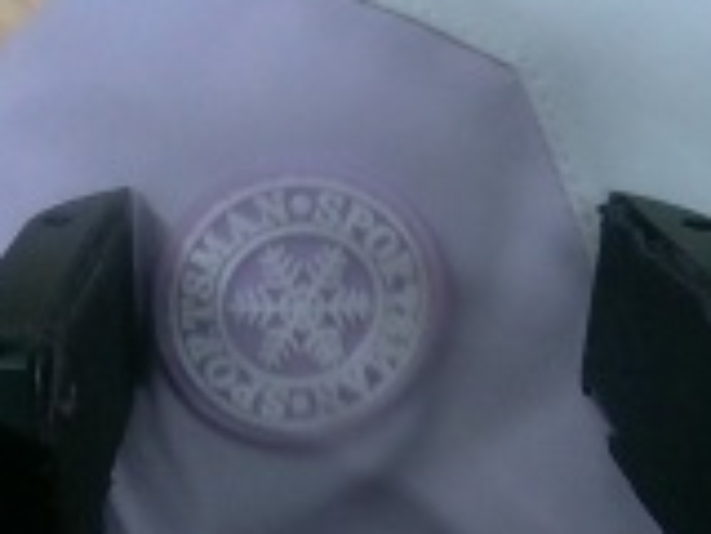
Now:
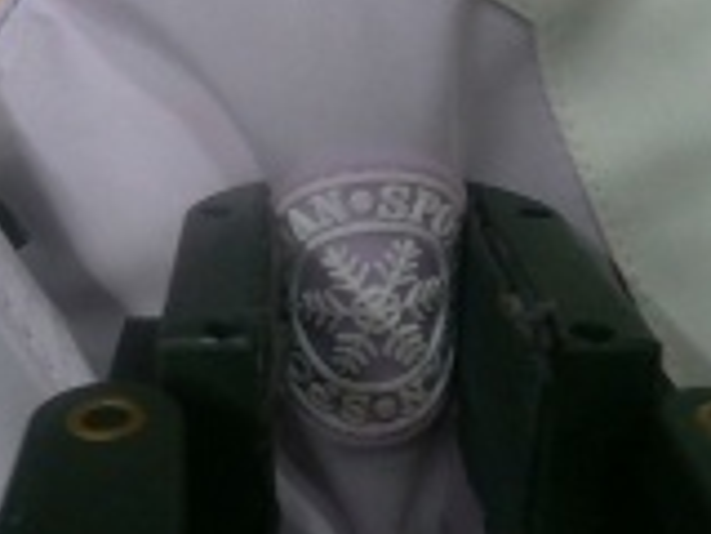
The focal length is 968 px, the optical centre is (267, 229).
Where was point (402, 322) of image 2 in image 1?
moved
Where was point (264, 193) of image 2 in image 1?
moved
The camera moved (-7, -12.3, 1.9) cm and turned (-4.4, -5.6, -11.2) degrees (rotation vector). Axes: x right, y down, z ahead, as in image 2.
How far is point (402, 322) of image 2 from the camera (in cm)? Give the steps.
Match in image 1: it moved, so can't triangulate
Depth: about 9.4 cm
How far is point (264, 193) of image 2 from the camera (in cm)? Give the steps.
Match in image 1: it moved, so can't triangulate
Depth: about 10.1 cm
